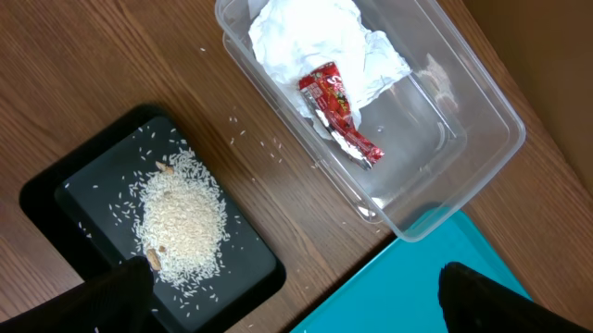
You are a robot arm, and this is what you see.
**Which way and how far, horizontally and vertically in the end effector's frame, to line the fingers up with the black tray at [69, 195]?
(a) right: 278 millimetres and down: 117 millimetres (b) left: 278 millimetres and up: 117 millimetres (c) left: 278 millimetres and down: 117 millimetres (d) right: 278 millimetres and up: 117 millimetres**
(c) left: 278 millimetres and down: 117 millimetres

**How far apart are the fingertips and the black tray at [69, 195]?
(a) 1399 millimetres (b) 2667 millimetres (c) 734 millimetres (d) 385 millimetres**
(d) 385 millimetres

